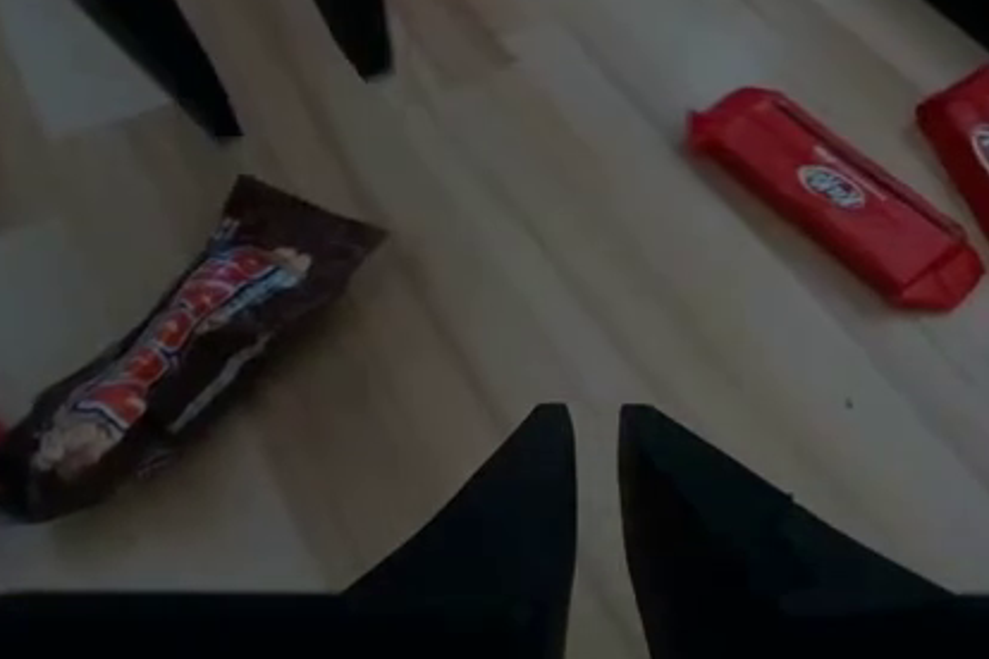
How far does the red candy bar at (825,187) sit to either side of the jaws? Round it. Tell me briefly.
Roughly 3 in to the right for the red candy bar at (825,187).

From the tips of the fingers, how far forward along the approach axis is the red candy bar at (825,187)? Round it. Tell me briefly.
It's 5 in.

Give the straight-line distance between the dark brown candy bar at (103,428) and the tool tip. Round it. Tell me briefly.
The dark brown candy bar at (103,428) is 4 in away.

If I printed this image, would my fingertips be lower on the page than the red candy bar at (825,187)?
Yes.

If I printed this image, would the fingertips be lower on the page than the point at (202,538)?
No.

